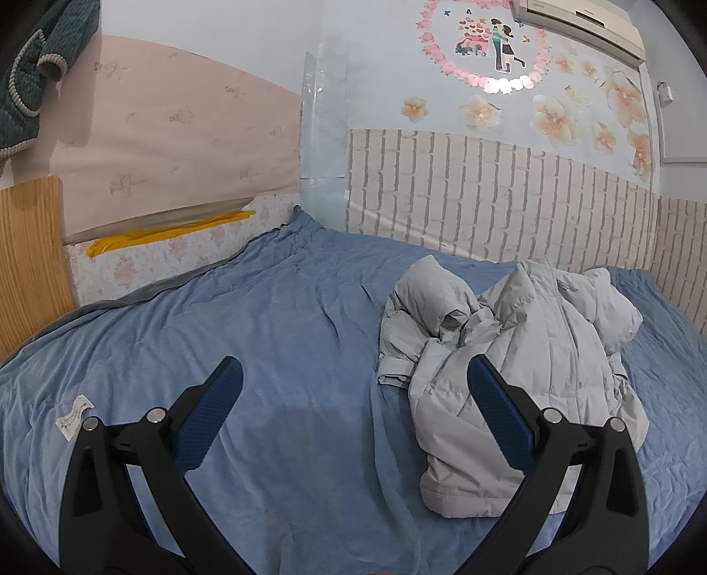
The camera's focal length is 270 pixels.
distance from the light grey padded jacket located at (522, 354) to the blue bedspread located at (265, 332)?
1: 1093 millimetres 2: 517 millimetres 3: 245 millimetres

2

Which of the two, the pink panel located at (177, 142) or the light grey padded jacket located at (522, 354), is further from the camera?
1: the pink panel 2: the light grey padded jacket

1

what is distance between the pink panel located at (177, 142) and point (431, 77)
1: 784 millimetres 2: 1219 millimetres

2

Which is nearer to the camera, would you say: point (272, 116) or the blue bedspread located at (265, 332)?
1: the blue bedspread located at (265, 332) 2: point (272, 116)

1

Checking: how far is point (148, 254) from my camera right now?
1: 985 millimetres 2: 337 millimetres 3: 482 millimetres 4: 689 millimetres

4

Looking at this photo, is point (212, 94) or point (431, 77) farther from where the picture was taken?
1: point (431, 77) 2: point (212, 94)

1

